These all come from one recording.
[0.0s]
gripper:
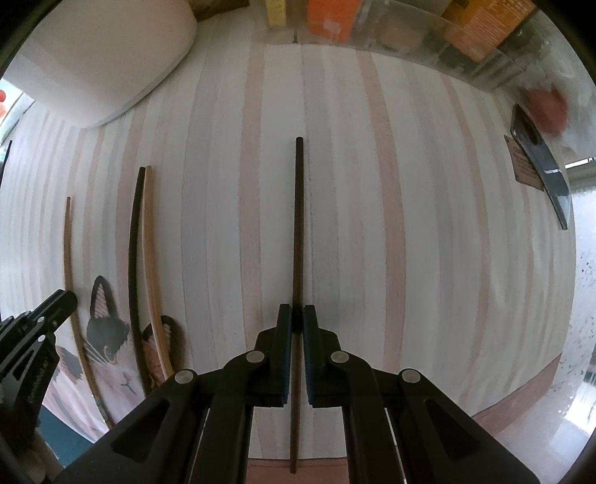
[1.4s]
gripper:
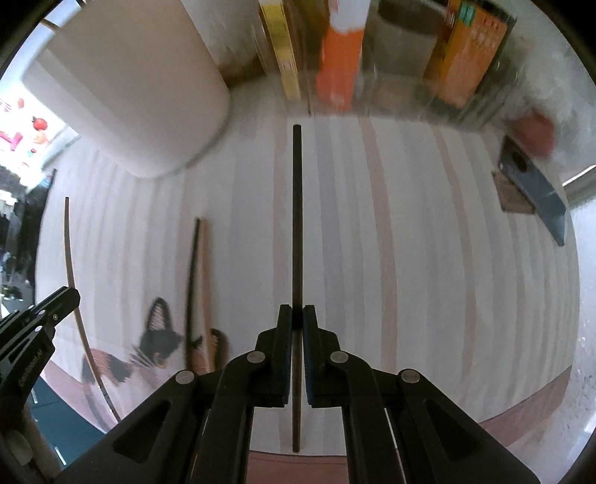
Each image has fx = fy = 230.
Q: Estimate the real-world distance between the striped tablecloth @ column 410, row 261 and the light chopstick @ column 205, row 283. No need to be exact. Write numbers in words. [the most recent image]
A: Fifteen centimetres.
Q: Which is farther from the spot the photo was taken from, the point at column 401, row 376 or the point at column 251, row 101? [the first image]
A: The point at column 251, row 101.
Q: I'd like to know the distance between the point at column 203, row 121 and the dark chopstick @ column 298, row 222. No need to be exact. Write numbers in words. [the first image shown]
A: Ten centimetres.
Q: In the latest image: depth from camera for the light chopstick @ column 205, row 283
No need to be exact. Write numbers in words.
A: Sixteen centimetres.
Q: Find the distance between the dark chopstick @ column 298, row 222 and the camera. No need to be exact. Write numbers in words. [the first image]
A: Thirteen centimetres.
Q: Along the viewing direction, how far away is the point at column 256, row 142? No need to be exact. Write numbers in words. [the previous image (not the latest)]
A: Thirteen centimetres.
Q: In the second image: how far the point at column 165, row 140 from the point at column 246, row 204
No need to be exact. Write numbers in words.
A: Nine centimetres.
